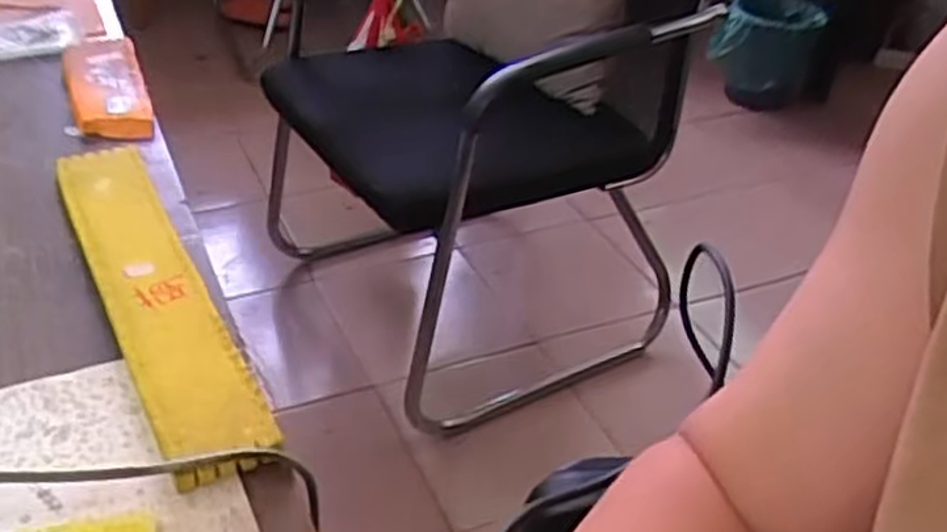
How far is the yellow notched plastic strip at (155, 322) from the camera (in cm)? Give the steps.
Endpoints: (104, 150), (223, 450)
Physical span ~ 21.4 cm
Span in the image = sqrt((223 - 104)**2 + (450 - 150)**2) = 323 px
Focal length ~ 910 px
Distance from the camera = focal length * physical span / span in the image = 910 * 21.4 / 323 = 60.3 cm
